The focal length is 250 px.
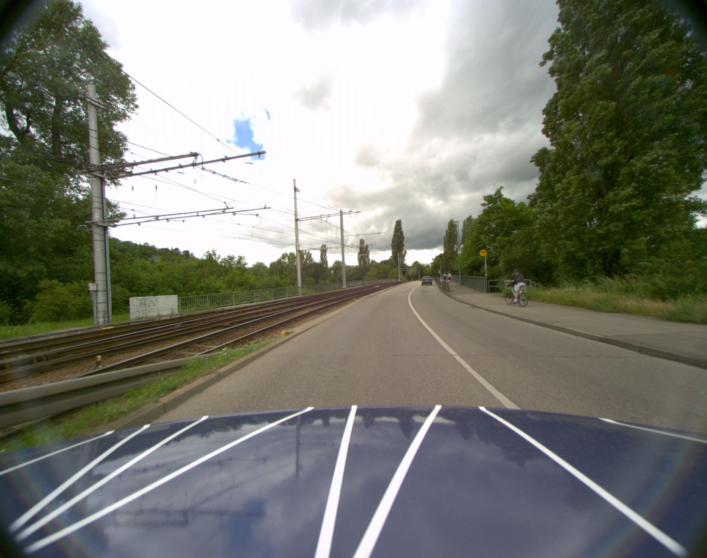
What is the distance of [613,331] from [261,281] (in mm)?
28902

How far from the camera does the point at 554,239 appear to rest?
14941mm

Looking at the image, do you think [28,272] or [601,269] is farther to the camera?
[28,272]

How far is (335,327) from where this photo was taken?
8.91m

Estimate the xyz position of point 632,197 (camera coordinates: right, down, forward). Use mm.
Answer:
(13427, -4068, 12000)

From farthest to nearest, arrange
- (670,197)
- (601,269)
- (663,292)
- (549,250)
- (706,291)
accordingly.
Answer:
1. (549,250)
2. (601,269)
3. (670,197)
4. (663,292)
5. (706,291)

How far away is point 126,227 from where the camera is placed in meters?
10.5

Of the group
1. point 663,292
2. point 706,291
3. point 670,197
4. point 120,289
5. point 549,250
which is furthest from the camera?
point 120,289

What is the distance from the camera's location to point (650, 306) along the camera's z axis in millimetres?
8118

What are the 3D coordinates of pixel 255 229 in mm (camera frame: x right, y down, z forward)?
(-5114, -2721, 12785)

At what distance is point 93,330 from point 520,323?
17.3 metres

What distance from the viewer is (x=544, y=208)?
51.0 ft

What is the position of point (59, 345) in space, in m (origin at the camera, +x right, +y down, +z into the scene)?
(-10.75, 2.33, 9.05)

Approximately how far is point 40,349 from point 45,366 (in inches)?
130

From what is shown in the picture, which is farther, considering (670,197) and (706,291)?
(670,197)

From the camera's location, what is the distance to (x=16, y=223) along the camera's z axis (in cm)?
1480

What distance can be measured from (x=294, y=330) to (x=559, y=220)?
1523 cm

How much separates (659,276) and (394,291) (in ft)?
60.5

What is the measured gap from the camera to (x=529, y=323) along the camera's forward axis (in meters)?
8.53

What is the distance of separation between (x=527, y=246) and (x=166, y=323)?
25.1 meters

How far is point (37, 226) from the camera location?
1536cm

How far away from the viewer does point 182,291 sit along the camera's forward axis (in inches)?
818

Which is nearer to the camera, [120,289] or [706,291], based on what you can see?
[706,291]
